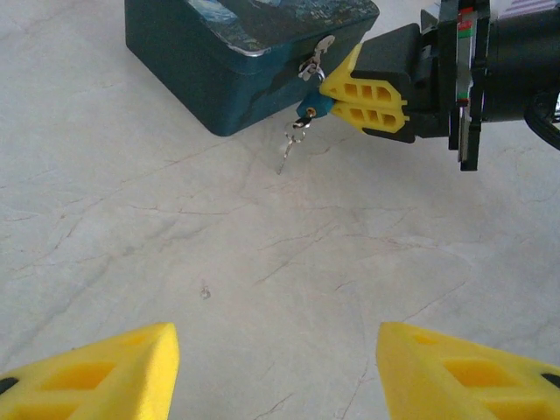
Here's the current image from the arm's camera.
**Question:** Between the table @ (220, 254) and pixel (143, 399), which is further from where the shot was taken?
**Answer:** the table @ (220, 254)

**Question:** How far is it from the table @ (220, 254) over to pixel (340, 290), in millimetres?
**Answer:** 82mm

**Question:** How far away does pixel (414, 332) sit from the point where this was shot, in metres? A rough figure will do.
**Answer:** 0.08m

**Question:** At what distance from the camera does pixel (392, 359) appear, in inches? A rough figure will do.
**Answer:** 3in

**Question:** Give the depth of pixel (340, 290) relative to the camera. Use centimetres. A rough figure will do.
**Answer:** 22cm

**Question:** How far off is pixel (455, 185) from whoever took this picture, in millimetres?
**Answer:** 324mm

